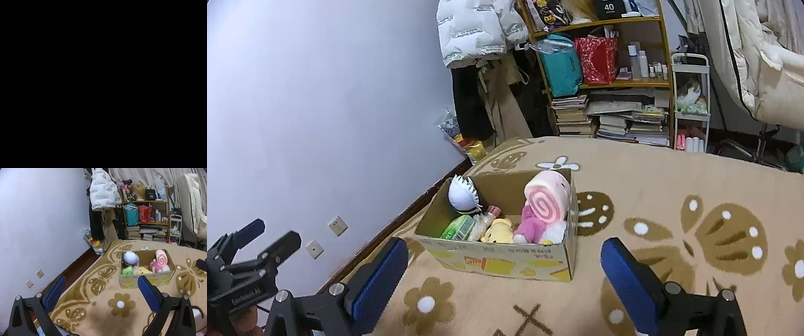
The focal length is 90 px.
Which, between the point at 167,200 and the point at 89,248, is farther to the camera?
the point at 89,248

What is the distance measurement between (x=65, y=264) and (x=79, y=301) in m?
0.920

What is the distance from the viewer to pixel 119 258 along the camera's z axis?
58.8 centimetres

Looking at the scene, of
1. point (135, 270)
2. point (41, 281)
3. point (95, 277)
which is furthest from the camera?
point (41, 281)

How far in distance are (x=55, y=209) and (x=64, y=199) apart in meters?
0.217

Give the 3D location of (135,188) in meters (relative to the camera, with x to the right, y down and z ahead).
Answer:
(0.459, -0.905, 0.940)

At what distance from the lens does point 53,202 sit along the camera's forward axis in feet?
2.749

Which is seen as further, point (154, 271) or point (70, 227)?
point (70, 227)

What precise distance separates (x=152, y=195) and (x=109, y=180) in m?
0.628

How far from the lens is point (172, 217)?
2.810 ft

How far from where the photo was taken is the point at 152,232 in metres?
1.145

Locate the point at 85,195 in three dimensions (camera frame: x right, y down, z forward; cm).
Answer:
(-29.9, -96.5, 123.5)

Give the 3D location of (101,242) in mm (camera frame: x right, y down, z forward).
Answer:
(-27, -145, 1377)

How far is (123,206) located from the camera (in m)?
1.065

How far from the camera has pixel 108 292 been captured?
382 mm

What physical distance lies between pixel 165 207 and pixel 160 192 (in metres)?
0.322

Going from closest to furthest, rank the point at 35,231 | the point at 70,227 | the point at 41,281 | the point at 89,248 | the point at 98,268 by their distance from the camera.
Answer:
the point at 98,268 < the point at 35,231 < the point at 41,281 < the point at 70,227 < the point at 89,248

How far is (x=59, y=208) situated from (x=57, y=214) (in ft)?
0.307

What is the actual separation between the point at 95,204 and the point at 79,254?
0.813 m

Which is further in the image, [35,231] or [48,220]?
[48,220]

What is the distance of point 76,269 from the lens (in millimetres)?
1315

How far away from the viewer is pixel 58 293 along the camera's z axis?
0.256ft

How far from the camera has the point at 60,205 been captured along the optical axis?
944mm
